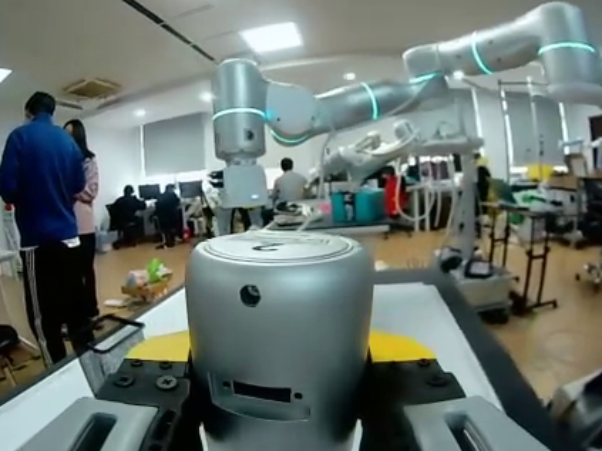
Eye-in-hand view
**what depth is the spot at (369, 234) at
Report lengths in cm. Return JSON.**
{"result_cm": 154}

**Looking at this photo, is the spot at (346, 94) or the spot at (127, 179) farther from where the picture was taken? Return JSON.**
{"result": "spot at (127, 179)"}

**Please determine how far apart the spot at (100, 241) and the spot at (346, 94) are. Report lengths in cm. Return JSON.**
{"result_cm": 547}

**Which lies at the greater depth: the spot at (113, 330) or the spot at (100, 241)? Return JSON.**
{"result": "spot at (100, 241)"}

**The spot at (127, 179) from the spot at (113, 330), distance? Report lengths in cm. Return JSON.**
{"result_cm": 590}

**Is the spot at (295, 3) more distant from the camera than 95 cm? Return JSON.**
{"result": true}

